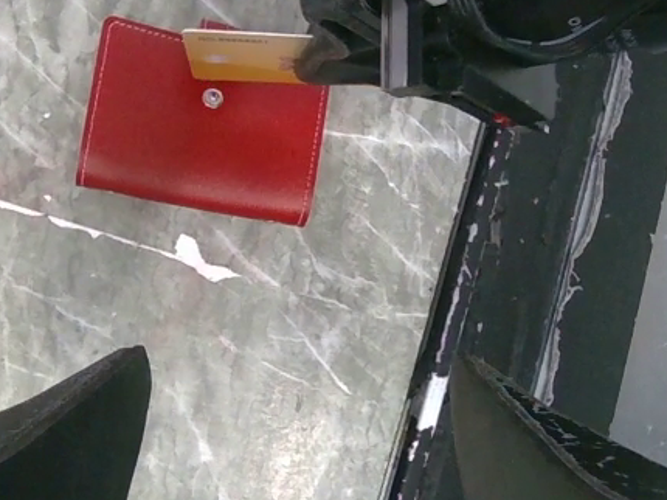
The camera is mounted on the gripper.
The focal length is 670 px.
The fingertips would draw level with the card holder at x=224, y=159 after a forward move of 0.16 metres.
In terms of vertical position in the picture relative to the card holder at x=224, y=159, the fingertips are further down.
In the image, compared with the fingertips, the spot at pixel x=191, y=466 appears lower.
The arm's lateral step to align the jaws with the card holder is 0.04 metres to the left.
